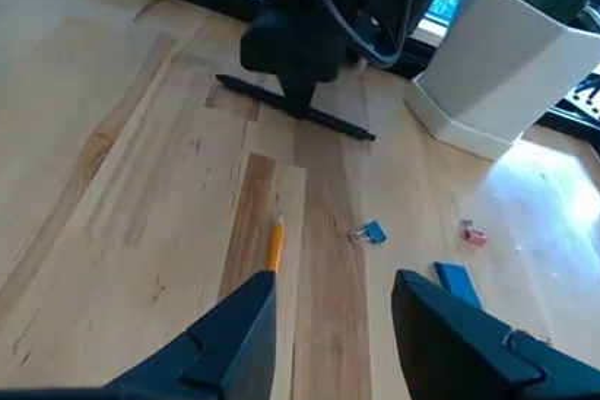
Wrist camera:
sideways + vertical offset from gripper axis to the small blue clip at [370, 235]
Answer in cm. right by 3.9 cm; down by 7.5 cm
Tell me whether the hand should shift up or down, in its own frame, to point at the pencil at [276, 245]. down
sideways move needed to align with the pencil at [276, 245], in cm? left by 2.3 cm
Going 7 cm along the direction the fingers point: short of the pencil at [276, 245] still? yes
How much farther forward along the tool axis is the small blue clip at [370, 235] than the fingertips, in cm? about 20.4 cm
